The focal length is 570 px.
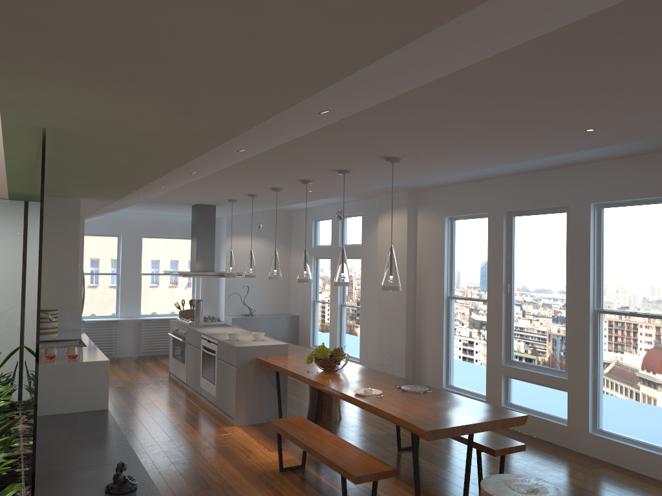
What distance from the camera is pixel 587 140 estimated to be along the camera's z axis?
11.7 feet

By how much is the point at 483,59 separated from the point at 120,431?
3.89m

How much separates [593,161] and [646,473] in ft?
8.96

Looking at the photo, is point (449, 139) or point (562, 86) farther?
point (449, 139)

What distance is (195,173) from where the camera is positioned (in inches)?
174

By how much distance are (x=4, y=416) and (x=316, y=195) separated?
3.98 metres

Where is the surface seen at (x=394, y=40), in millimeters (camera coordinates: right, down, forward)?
(149, -493, 1360)

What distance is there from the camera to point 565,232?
5.67m

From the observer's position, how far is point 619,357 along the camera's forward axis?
513 centimetres

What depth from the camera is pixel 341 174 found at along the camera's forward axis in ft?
16.1

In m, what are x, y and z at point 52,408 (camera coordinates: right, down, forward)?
(-2.41, 1.39, 4.97)

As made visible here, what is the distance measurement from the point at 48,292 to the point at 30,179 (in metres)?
1.41

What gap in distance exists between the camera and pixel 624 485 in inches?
180

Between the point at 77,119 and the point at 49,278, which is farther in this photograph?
the point at 49,278

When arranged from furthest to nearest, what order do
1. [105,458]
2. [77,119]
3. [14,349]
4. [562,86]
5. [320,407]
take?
[320,407] → [14,349] → [105,458] → [562,86] → [77,119]

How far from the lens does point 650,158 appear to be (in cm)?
485

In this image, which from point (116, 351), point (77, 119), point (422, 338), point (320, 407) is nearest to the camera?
point (77, 119)

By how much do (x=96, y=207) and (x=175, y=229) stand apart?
179 inches

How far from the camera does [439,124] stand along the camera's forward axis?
3.22 metres

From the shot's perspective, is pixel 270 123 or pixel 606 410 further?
pixel 606 410

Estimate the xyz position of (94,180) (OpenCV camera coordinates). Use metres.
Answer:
(-1.62, -0.46, 3.92)

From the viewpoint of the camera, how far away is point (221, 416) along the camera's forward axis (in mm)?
6381

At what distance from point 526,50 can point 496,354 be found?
15.6ft
